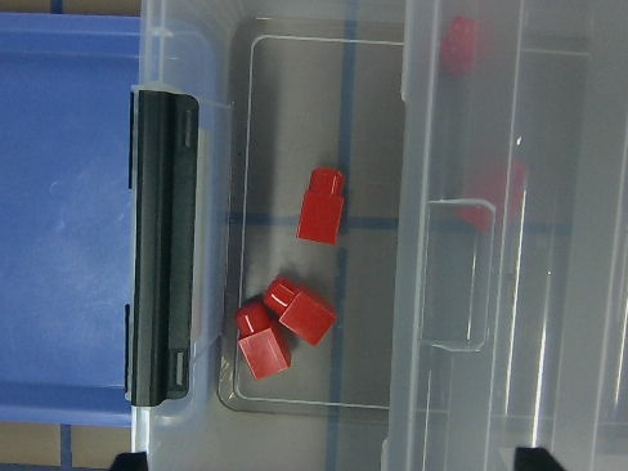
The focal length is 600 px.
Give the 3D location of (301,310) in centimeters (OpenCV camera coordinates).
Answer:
(-1.0, 6.0, 47.4)

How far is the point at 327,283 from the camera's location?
1.654ft

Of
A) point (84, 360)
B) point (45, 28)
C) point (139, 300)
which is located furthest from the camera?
point (84, 360)

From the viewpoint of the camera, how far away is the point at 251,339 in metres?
0.48

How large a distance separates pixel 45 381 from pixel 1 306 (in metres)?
0.08

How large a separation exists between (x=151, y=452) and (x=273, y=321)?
0.573ft

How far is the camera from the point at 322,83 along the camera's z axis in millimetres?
483

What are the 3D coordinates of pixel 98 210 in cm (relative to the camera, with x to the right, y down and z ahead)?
(-18.1, -2.1, 49.3)

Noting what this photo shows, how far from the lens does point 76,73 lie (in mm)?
478

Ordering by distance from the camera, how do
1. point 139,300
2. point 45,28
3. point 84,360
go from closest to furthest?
1. point 139,300
2. point 45,28
3. point 84,360

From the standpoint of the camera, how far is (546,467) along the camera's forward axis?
0.13 meters

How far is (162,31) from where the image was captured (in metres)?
0.32

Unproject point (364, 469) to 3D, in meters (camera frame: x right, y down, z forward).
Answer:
(0.045, 0.205, 0.523)

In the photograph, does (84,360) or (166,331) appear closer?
(166,331)

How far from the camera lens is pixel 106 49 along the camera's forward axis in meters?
0.47

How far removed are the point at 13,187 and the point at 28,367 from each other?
0.519 feet

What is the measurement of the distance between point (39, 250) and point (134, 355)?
22.5cm

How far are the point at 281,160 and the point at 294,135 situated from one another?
0.02m

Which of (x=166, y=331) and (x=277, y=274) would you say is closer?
(x=166, y=331)

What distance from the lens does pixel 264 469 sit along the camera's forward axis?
1.712 ft

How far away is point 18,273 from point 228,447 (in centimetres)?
23.6

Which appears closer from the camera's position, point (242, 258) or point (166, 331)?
point (166, 331)

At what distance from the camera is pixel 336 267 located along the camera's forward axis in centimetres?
50.2
